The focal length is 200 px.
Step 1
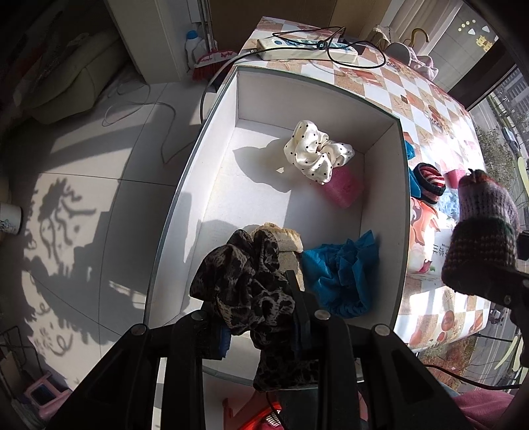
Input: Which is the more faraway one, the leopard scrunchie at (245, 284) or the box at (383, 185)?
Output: box
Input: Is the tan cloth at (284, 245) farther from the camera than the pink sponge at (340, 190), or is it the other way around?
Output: pink sponge
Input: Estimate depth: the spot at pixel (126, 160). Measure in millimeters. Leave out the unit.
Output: 840
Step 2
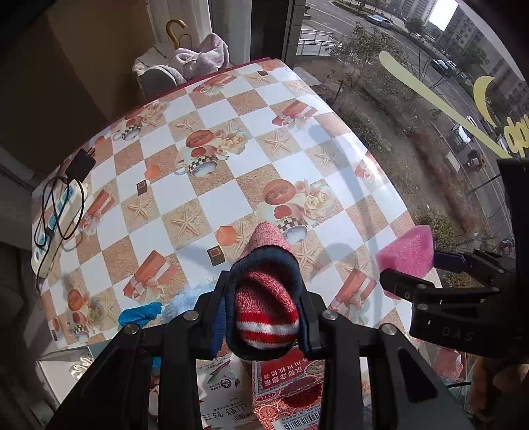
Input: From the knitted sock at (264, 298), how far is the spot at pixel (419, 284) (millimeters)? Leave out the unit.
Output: 109
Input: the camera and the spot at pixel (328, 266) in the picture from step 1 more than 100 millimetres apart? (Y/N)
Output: Y.
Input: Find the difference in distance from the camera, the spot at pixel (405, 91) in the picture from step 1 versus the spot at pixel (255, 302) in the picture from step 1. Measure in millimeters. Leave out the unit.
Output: 240
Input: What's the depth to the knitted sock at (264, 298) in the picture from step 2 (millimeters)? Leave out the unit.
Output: 89
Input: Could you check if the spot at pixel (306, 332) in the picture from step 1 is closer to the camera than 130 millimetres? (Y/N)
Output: Y.
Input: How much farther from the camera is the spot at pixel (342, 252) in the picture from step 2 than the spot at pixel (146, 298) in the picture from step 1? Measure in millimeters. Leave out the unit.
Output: 163
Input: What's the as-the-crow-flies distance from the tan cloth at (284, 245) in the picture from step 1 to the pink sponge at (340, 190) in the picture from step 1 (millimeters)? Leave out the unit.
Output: 106
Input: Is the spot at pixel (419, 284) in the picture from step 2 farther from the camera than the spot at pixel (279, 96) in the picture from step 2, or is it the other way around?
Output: spot at pixel (279, 96) in the picture from step 2
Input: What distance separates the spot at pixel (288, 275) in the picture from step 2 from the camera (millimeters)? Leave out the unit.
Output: 93
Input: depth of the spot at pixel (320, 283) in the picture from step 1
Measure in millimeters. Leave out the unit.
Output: 192
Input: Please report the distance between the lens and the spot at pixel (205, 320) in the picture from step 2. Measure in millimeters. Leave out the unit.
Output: 76
